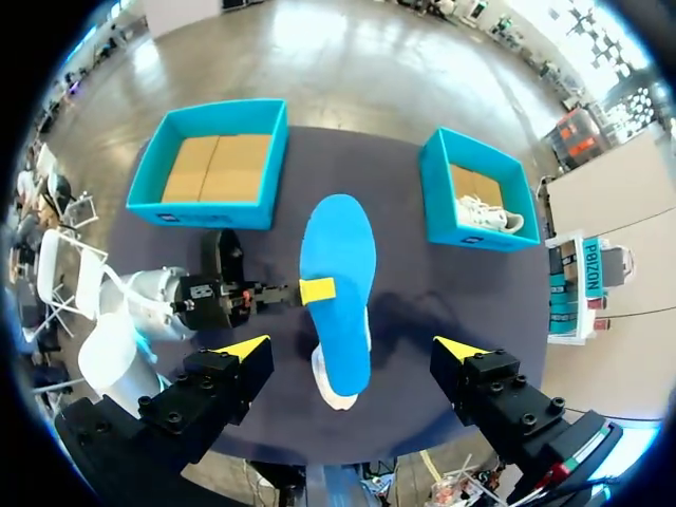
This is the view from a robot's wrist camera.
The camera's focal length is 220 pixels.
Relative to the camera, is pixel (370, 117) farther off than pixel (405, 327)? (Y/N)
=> Y
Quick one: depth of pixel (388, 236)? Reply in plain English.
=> The distance between the lens and pixel (388, 236) is 0.562 metres.
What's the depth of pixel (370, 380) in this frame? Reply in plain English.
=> Measured from the camera, pixel (370, 380) is 0.491 metres away.
